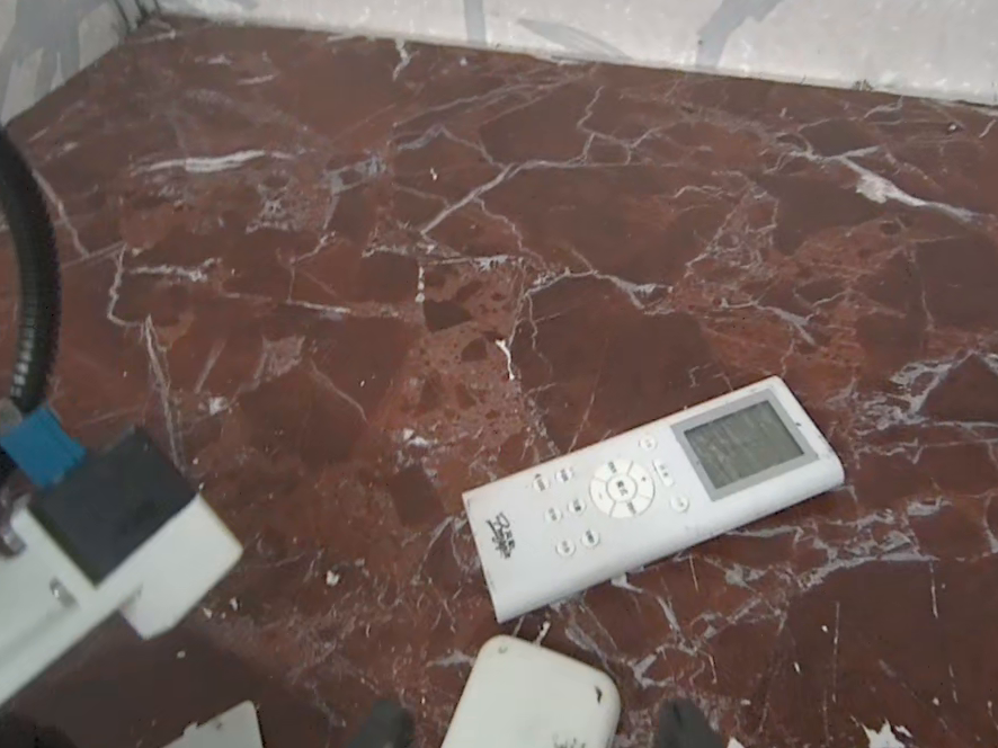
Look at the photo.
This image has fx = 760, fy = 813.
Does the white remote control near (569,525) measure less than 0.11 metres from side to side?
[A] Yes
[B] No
A
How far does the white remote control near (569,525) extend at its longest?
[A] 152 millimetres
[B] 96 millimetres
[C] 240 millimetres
A
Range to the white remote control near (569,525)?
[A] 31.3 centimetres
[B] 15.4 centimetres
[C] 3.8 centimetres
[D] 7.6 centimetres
A
